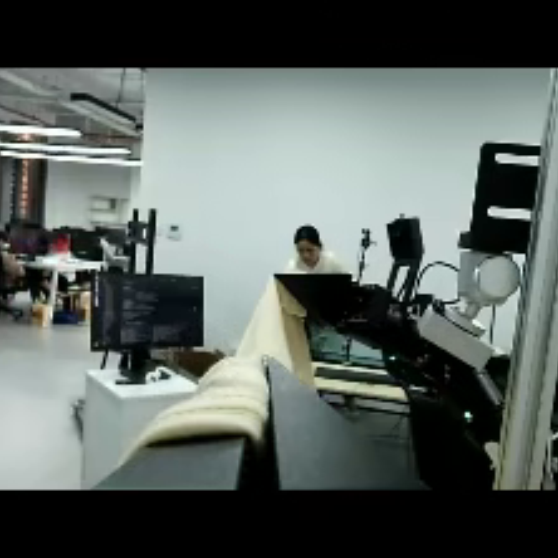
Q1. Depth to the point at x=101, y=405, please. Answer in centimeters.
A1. About 287.7 cm from the camera.

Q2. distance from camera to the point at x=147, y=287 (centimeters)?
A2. Depth: 302.2 cm.

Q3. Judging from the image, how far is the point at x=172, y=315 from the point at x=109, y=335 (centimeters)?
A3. They're about 36.0 cm apart.

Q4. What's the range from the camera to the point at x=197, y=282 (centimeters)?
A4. Depth: 322.4 cm.

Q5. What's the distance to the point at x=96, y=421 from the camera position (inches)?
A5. It's 116.1 in away.

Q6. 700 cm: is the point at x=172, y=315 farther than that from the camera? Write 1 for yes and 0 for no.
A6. 0

